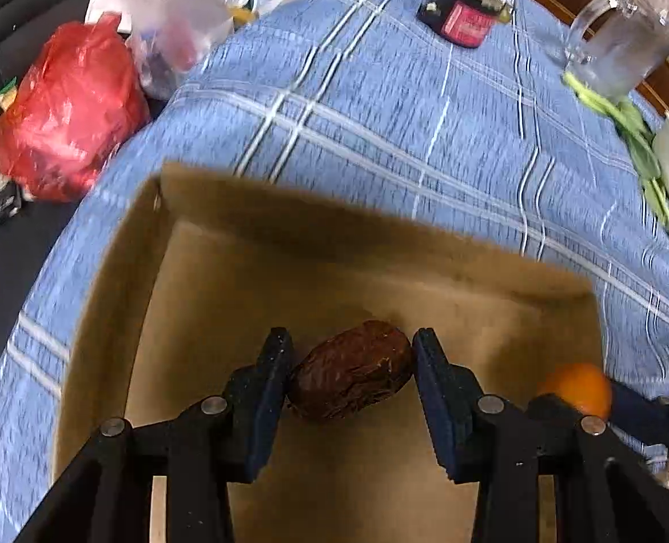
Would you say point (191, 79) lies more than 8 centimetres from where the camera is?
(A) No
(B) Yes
(B)
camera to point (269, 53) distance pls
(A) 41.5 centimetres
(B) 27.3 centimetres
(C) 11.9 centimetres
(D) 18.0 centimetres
(D)
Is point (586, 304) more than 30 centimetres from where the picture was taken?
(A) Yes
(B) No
(B)
